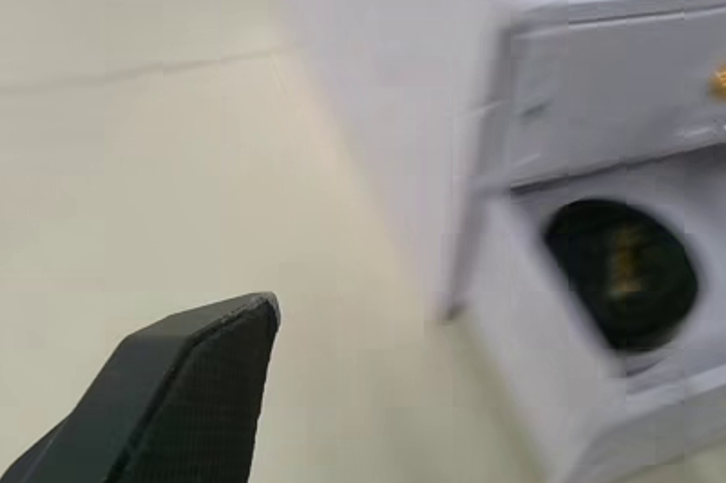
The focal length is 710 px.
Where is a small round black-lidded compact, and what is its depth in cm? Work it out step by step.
Pixel: (627, 266)
Endpoints: (583, 200), (673, 334)
Span in pixels = √((673 - 583)² + (334 - 200)²) = 161 px
Physical span ≈ 4.9 cm
Distance = focal length · physical span / span in pixels = 710 · 4.9 / 161 = 21.6 cm
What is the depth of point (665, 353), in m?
0.24
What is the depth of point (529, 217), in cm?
22.2
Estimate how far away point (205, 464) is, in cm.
7.4
